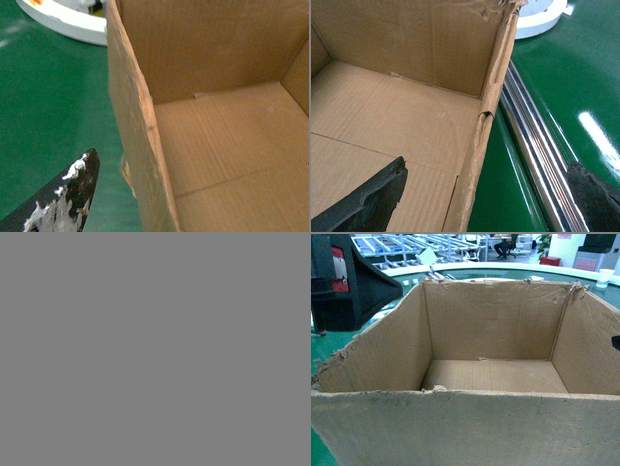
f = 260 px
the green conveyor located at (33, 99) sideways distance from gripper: 23.9 cm left.
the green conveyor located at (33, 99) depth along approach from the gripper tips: 26.2 cm.
